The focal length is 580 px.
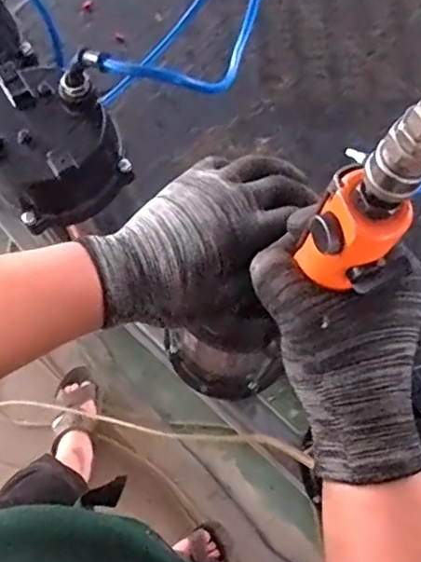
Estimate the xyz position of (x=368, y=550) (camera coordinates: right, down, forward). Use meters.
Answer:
(0.080, 0.136, 0.287)

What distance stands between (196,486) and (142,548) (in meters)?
1.091

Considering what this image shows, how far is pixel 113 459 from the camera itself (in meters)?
1.436

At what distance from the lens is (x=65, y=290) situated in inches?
13.64

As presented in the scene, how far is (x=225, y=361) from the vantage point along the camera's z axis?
0.609 m

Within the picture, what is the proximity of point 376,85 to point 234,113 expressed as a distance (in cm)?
19.1

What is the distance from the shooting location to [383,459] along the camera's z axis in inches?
11.57

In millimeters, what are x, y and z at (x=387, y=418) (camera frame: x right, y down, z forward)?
(93, 72, 302)

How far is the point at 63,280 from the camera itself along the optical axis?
349 millimetres

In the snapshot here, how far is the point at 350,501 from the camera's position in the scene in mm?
300

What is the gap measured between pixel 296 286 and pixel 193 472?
3.947ft

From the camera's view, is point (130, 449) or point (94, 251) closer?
point (94, 251)

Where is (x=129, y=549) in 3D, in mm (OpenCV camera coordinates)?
(-51, 170, 356)

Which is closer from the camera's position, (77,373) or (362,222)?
(362,222)

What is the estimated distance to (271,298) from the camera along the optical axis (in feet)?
1.010

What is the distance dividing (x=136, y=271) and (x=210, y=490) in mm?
1130

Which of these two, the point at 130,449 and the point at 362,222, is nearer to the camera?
the point at 362,222

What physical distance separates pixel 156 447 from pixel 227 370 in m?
0.891

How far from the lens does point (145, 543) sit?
0.367 m

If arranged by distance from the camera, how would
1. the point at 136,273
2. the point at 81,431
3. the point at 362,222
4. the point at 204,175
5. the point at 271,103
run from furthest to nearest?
the point at 81,431 > the point at 271,103 > the point at 204,175 > the point at 136,273 > the point at 362,222

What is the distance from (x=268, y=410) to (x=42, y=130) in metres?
0.369

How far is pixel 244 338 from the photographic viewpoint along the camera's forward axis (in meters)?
0.442

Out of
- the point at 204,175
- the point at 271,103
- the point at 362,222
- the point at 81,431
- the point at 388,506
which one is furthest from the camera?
the point at 81,431
